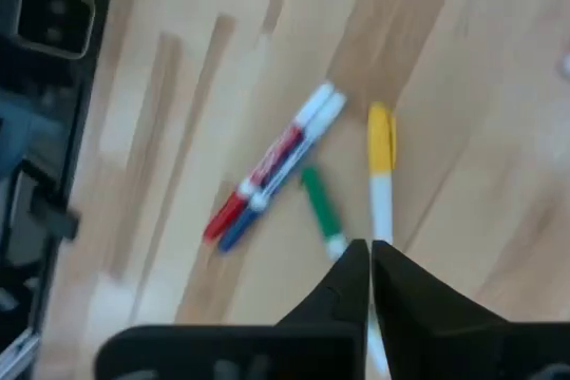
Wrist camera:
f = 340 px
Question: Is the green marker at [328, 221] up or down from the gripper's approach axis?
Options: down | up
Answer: down

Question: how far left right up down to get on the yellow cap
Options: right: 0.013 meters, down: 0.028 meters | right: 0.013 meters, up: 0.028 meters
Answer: right: 0.013 meters, up: 0.028 meters

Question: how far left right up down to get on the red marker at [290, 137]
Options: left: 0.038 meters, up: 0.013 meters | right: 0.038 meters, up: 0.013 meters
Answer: left: 0.038 meters, up: 0.013 meters

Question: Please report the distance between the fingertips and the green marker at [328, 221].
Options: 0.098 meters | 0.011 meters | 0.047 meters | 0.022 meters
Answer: 0.098 meters

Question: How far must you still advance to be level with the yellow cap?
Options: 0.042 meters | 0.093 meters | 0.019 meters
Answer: 0.093 meters

